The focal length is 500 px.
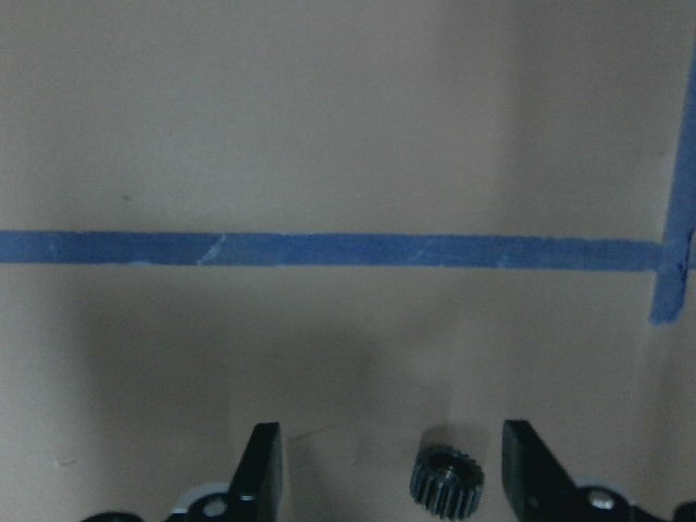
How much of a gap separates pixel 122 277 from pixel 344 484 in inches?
3.88

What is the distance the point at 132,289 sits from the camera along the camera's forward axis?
154mm

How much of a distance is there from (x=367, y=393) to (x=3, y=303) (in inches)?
4.56

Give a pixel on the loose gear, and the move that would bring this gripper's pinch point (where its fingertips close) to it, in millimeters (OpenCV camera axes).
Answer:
(445, 484), offset (16, 10, -6)

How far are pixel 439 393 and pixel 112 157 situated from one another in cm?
12.2

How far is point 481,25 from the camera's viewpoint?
0.136 metres

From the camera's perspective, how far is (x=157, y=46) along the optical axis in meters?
0.137

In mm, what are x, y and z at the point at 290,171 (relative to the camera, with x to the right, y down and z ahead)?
(-17, -26, 145)

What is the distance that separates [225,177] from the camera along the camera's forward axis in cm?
14.6

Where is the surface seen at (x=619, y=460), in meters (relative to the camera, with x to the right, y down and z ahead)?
(0.090, 0.066, 0.168)

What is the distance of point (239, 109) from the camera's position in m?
0.141

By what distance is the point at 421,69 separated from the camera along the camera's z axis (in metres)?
0.139

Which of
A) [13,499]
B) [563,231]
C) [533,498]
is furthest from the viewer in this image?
[13,499]

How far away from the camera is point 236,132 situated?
0.143m

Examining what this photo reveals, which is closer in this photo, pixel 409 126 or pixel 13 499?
pixel 409 126

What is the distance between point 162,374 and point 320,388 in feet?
0.165

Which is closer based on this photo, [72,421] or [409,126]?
[409,126]

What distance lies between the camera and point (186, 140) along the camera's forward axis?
14.3 cm
